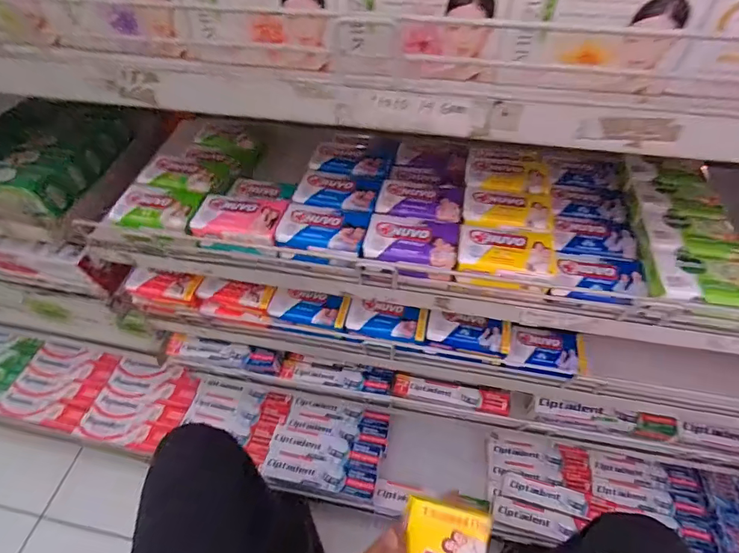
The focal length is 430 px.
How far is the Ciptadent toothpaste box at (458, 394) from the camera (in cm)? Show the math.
Opposite edges: (392, 385), (509, 404)
Physical size ≈ 17.3 cm
Size in pixels = √((509 − 392)² + (404 − 385)²) = 119 px
Distance from the camera = focal length × physical size / size in pixels = 430 × 17.3 / 119 = 62.5 cm
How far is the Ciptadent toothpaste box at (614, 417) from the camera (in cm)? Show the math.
Opposite edges: (533, 407), (678, 431)
Physical size ≈ 20.4 cm
Size in pixels = √((678 − 533)² + (431 − 407)²) = 147 px
Distance from the camera = focal length × physical size / size in pixels = 430 × 20.4 / 147 = 59.7 cm
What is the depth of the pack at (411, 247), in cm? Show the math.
Opposite edges: (363, 242), (457, 254)
Physical size ≈ 8.9 cm
Size in pixels = √((457 − 363)² + (254 − 242)²) = 95 px
Distance from the camera = focal length × physical size / size in pixels = 430 × 8.9 / 95 = 40.3 cm
